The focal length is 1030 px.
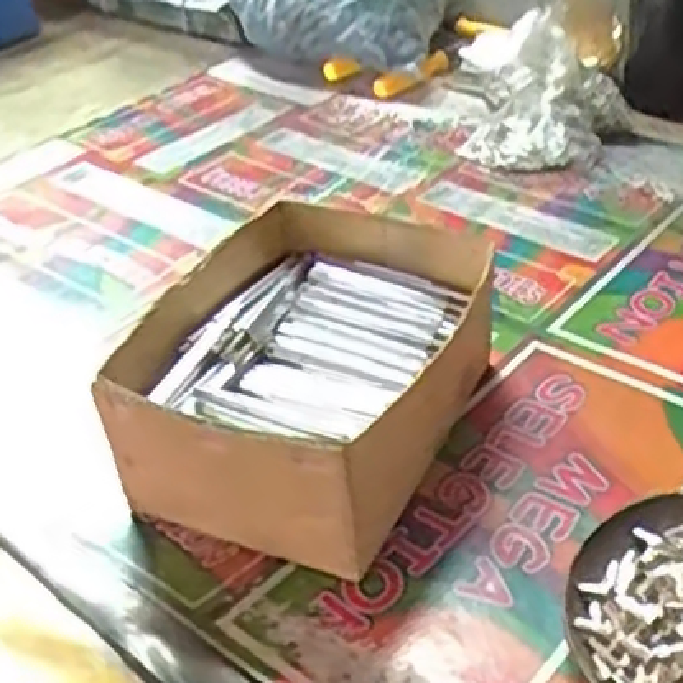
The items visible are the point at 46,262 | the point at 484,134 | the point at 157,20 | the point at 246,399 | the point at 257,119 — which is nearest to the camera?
the point at 246,399

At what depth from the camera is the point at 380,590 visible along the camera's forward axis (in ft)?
1.293

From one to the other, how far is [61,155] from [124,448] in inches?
15.00

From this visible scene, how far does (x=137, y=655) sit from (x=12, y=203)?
394 millimetres

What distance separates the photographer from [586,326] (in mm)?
512

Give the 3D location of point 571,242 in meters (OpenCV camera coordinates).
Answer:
(0.129, -0.055, 0.569)

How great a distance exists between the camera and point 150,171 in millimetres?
681

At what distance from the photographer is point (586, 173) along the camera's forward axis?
63.2cm

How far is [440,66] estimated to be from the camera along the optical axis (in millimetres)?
760

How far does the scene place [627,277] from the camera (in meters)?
0.541

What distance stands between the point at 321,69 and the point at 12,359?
321 millimetres

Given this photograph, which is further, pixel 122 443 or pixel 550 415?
pixel 550 415

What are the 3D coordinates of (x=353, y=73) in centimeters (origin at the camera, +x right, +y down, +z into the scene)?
(0.9, -19.7, 75.4)

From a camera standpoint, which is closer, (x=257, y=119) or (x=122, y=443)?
(x=122, y=443)

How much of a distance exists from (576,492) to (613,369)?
0.281ft

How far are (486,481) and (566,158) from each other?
11.00 inches

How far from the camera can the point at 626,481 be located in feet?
1.388

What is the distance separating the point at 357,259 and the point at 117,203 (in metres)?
0.236

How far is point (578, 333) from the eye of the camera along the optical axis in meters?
0.509

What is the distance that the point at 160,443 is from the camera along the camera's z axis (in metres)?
0.378

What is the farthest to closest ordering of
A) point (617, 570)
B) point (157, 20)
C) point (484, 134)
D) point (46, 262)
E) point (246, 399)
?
point (157, 20) > point (484, 134) > point (46, 262) > point (246, 399) > point (617, 570)

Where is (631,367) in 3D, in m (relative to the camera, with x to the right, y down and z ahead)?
(0.137, 0.013, 0.480)
